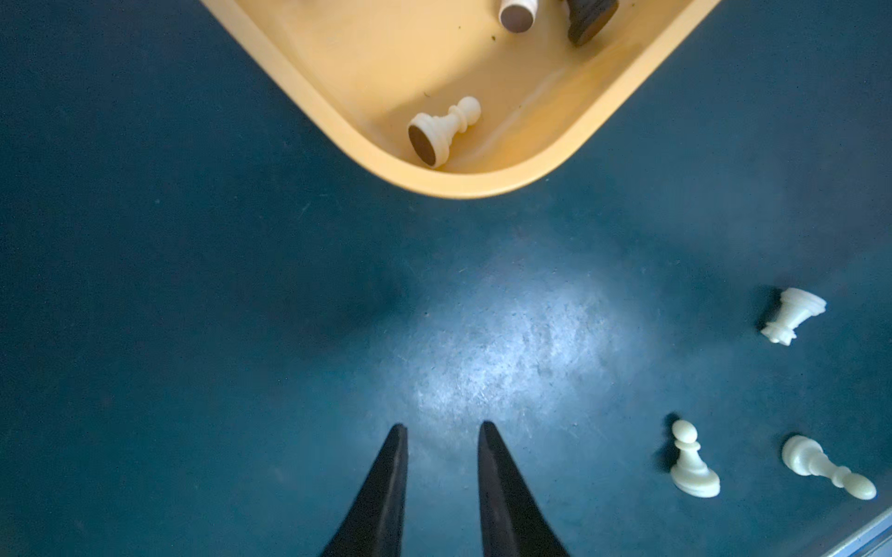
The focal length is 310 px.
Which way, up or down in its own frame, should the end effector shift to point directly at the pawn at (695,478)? You'd move down.
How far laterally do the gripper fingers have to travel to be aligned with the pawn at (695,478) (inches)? 5.3 in right, more or less.
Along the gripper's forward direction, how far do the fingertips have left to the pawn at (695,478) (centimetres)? 3.9 cm in the pointing direction.
